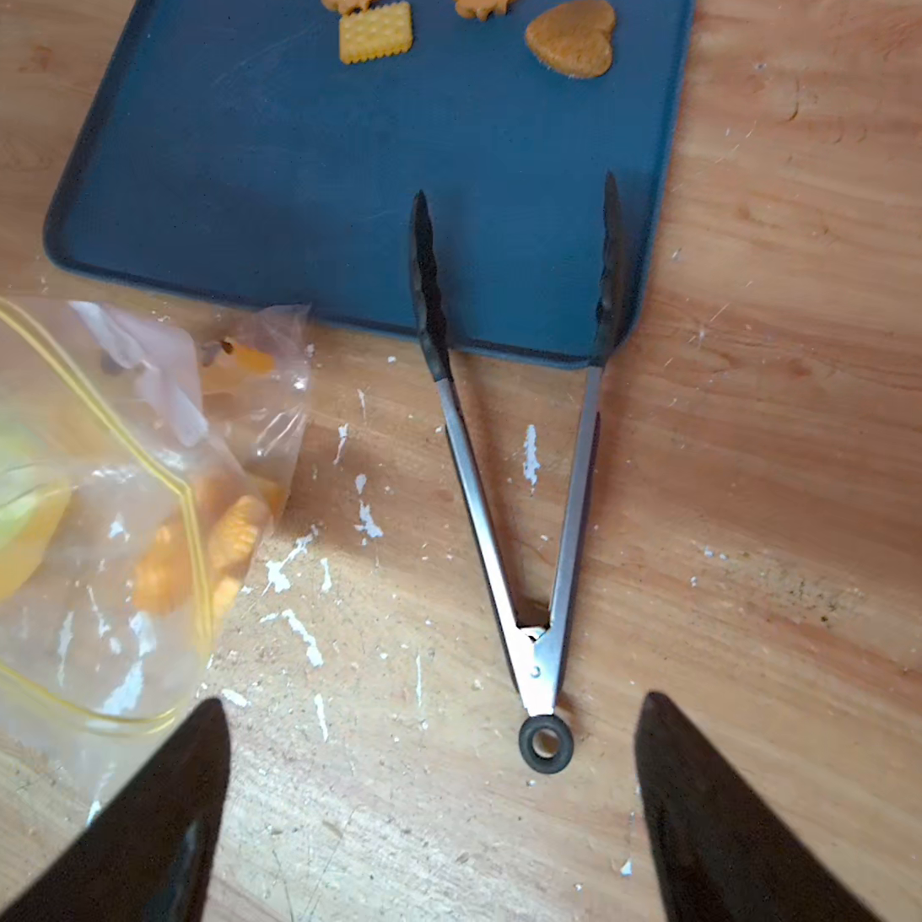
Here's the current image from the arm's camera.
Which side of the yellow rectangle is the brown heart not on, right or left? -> left
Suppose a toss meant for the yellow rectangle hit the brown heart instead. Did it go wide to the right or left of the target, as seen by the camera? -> right
